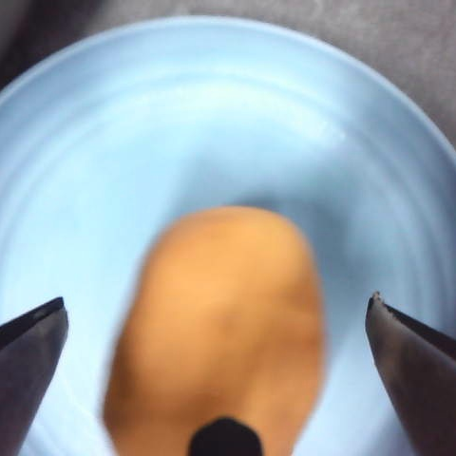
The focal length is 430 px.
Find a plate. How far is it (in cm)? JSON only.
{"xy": [157, 121], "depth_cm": 16.6}
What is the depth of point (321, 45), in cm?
14.4
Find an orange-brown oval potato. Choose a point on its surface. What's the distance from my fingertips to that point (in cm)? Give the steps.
Where the fingertips would meet: pixel (218, 309), depth ≈ 13.4 cm
Orange-brown oval potato: pixel (222, 339), depth ≈ 10.6 cm
Forward = object depth − fingertip depth = 10.6 − 13.4 = -2.8 cm
Right of the fingertips ≈ 0.1 cm
Down from the fingertips ≈ 0.2 cm
Distance = √(forward² + right² + down²) = √((-2.8)² + 0.1² + 0.2²) = 2.8 cm
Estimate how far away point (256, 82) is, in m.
0.158
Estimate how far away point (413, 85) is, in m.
0.166
